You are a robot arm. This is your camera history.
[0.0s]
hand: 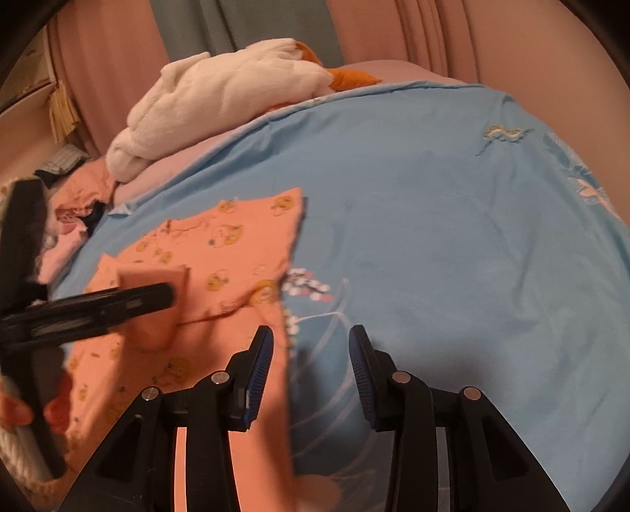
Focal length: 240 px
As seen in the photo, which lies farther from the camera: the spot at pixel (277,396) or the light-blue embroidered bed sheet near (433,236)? light-blue embroidered bed sheet near (433,236)
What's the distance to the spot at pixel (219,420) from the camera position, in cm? 5.7
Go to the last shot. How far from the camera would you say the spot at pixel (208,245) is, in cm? 26.7
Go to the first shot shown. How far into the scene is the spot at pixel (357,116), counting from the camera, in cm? 33.1
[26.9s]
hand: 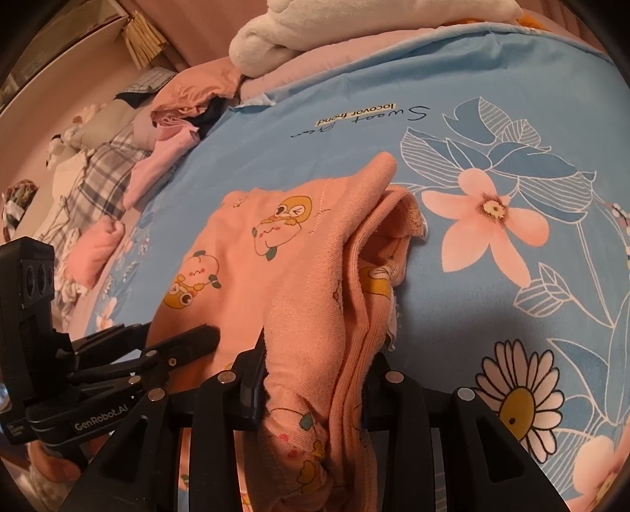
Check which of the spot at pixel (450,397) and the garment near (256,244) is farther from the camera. garment near (256,244)
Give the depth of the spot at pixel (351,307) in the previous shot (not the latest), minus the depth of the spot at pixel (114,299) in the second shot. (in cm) -14.3
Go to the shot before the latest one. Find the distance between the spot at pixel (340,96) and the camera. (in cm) 34.7
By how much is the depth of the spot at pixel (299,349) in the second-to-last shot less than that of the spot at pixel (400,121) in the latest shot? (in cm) 4.7
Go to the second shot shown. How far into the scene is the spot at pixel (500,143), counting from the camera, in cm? 13.9
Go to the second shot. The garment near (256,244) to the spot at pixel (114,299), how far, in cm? 35.7
